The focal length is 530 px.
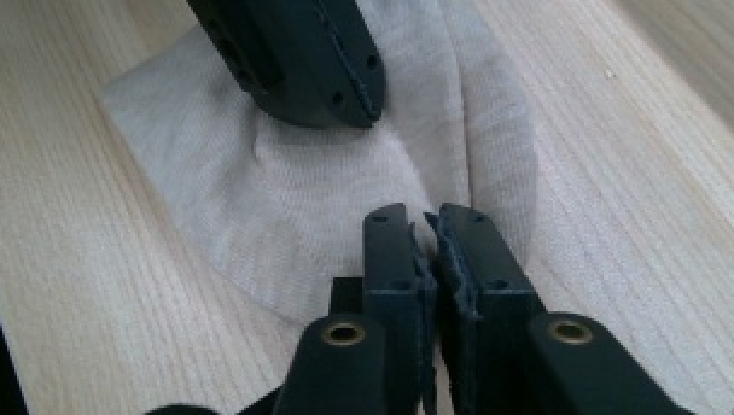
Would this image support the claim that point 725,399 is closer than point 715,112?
Yes

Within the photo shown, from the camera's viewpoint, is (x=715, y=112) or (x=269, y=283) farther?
(x=715, y=112)

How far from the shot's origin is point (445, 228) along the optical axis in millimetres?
82

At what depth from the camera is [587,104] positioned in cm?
13.3

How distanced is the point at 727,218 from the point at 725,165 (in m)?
0.01

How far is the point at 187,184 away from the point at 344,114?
4.2 centimetres

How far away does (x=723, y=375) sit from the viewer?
0.11 metres

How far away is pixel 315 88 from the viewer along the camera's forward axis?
0.10m

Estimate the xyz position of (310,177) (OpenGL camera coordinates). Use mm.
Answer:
(-12, 6, -109)

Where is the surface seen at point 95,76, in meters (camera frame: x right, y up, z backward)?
(-0.073, 0.035, -0.142)

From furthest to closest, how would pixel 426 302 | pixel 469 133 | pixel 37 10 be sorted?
pixel 37 10 → pixel 469 133 → pixel 426 302

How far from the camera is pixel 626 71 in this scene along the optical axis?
13.6 centimetres

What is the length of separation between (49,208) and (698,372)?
0.15 meters

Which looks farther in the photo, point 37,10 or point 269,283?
point 37,10

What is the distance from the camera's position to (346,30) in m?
0.10

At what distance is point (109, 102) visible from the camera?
13.5cm

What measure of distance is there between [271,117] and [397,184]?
0.129 ft

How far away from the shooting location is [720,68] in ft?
0.44

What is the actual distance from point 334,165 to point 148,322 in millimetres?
55

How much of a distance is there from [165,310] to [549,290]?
87 mm

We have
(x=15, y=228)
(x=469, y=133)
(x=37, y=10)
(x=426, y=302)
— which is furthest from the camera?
(x=37, y=10)

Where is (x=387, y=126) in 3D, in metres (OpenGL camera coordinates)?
(0.004, 0.017, -0.112)

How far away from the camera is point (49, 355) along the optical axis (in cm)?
11.7
